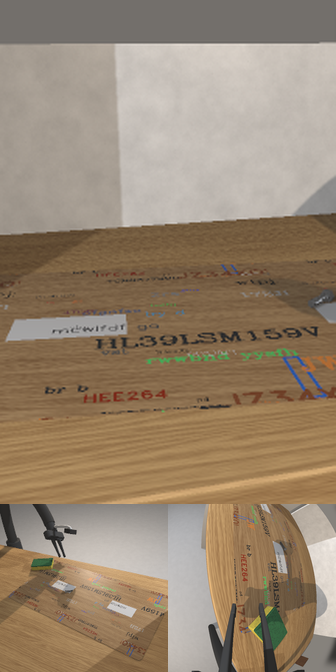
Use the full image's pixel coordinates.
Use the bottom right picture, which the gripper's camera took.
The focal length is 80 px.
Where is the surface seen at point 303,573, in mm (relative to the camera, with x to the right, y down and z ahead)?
(262, -72, 351)

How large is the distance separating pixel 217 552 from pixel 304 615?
452mm

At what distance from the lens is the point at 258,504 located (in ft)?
0.745

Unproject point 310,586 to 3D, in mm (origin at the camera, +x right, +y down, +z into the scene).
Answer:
(352, -11, 404)

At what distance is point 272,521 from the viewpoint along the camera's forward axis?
25.6 centimetres

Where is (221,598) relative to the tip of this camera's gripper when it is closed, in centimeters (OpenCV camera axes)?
(-4.9, -0.9, 1.5)

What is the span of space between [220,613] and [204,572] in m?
0.993

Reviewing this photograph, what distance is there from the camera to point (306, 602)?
35.4cm

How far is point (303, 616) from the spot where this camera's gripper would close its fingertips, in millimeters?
347

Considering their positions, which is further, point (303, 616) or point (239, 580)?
point (303, 616)

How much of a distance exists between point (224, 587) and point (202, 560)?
1040 mm

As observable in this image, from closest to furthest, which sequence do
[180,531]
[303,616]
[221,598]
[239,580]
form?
[221,598]
[239,580]
[303,616]
[180,531]

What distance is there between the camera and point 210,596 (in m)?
0.943

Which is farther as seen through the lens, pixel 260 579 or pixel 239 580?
pixel 260 579

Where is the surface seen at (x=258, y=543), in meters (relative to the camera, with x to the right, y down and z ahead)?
(0.018, -0.117, 0.194)

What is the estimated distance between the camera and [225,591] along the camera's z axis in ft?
0.471

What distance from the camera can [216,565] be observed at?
0.449 feet

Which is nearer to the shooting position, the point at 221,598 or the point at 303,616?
the point at 221,598

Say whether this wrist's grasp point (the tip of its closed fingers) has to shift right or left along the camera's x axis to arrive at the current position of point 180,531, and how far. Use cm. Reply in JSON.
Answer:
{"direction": "left", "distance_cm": 105.6}

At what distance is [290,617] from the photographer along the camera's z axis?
25.6 cm

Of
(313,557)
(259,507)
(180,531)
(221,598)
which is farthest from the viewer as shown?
(180,531)

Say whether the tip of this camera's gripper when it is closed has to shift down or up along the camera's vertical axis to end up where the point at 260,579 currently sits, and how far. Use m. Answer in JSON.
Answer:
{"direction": "up", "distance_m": 0.047}

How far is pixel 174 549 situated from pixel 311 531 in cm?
159.6

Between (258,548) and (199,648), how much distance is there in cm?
136.3

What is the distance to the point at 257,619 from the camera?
0.167 m

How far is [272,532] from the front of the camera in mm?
238
